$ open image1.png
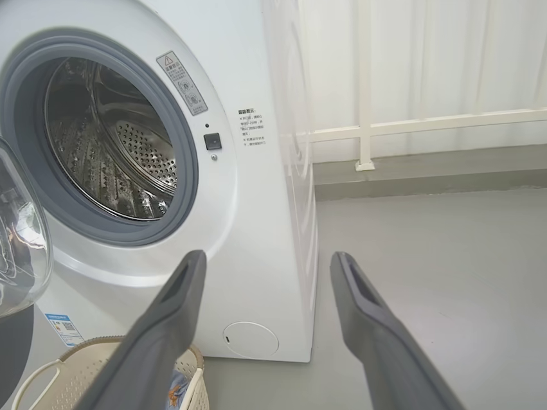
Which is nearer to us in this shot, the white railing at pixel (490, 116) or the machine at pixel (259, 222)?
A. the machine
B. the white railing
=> A. the machine
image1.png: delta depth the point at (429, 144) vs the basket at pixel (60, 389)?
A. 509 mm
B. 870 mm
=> B. 870 mm
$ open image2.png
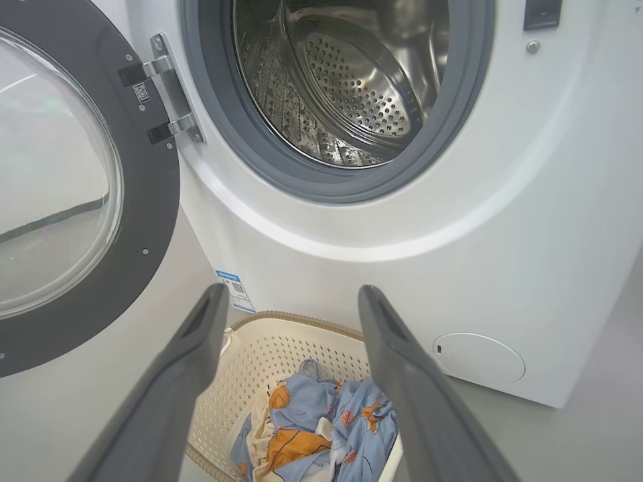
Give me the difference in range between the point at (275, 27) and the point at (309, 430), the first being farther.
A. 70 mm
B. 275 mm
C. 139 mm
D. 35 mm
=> B. 275 mm
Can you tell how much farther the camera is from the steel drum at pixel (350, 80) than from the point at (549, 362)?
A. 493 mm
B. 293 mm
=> B. 293 mm
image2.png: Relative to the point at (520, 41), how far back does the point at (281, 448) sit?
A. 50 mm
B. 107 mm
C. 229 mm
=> B. 107 mm
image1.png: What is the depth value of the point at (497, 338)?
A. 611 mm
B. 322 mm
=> A. 611 mm
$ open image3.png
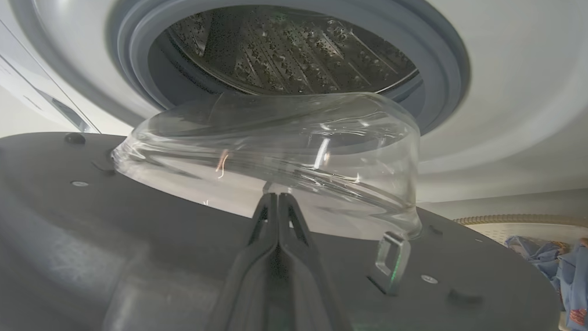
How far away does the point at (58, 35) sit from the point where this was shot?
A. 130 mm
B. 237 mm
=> B. 237 mm
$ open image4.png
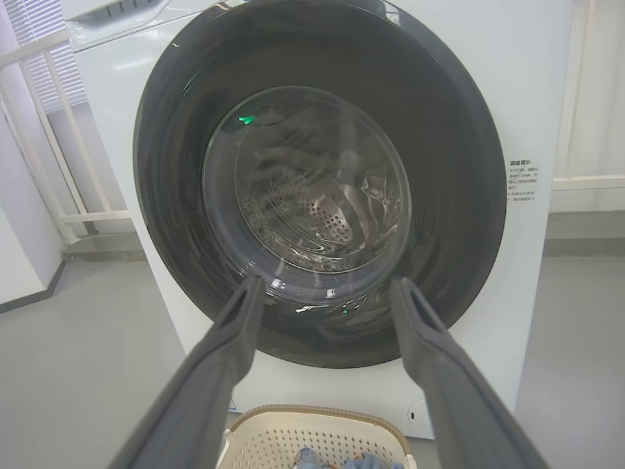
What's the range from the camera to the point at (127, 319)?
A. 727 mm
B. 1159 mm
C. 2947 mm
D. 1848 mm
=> B. 1159 mm
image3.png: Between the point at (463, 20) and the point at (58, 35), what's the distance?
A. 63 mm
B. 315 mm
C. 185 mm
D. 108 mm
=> B. 315 mm
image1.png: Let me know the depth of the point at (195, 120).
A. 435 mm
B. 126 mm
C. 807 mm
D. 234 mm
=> A. 435 mm
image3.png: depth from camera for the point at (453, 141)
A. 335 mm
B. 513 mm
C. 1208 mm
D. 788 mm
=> A. 335 mm
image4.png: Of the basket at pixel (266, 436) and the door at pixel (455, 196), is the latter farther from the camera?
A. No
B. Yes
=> A. No
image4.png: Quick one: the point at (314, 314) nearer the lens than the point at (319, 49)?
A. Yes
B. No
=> B. No
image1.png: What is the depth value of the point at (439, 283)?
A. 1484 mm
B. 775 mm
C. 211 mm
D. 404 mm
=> B. 775 mm
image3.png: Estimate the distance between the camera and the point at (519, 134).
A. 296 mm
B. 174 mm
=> A. 296 mm
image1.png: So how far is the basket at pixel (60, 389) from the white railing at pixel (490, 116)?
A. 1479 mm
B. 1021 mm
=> A. 1479 mm
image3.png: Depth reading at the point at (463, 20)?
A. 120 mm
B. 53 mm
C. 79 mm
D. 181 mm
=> D. 181 mm
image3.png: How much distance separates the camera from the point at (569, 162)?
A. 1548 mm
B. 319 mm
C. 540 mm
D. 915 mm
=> B. 319 mm
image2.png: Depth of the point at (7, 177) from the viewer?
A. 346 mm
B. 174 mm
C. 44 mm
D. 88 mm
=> A. 346 mm
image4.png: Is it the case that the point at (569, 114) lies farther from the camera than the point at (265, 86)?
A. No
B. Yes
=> B. Yes
